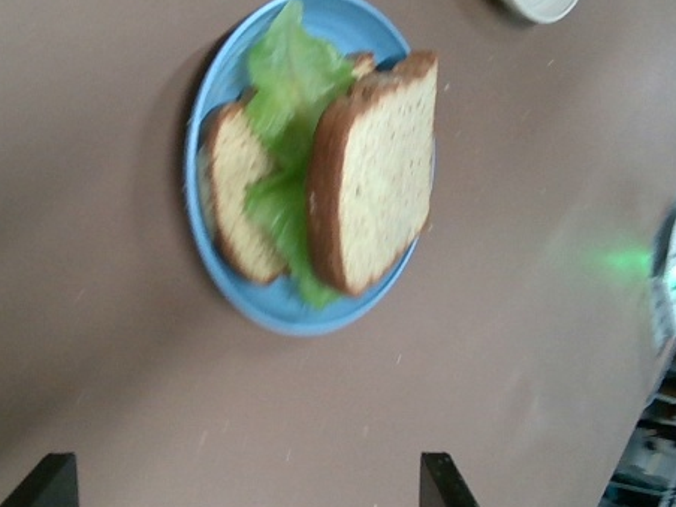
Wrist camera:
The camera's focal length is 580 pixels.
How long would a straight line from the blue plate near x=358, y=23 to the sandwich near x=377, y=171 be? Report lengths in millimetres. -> 111 millimetres
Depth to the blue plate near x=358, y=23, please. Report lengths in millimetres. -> 354 millimetres
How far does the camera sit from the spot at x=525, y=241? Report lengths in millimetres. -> 588 millimetres
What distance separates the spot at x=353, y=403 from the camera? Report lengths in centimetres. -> 43.4 centimetres
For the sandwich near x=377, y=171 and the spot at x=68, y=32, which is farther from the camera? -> The sandwich near x=377, y=171
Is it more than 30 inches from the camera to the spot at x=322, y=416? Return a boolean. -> False
